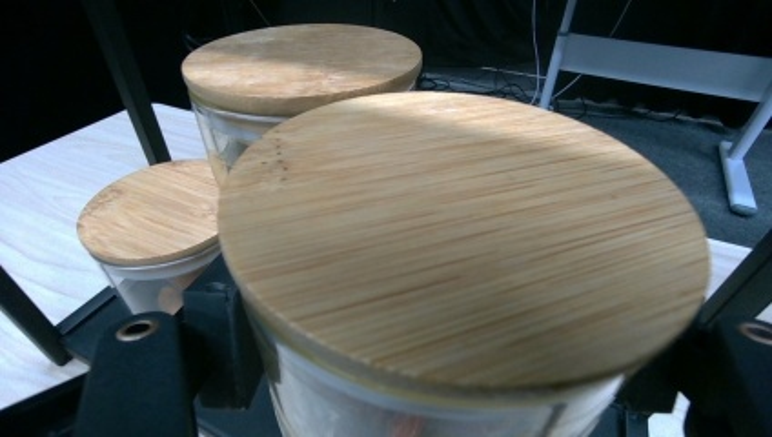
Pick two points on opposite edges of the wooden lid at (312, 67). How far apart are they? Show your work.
Actual size ~ 5.9 cm
Endpoints: (187, 81), (419, 57)
Apparent size = sqrt((419 - 187)**2 + (81 - 57)**2) = 233 px
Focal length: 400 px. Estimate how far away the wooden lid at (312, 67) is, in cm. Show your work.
Depth = focal length * actual size / apparent size = 400 * 5.9 / 233 = 10.1 cm
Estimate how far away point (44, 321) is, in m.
0.20
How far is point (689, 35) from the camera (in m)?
1.52
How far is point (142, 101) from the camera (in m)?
0.22
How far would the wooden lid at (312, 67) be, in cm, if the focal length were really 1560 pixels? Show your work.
Depth = focal length * actual size / apparent size = 1560 * 5.9 / 233 = 39.5 cm
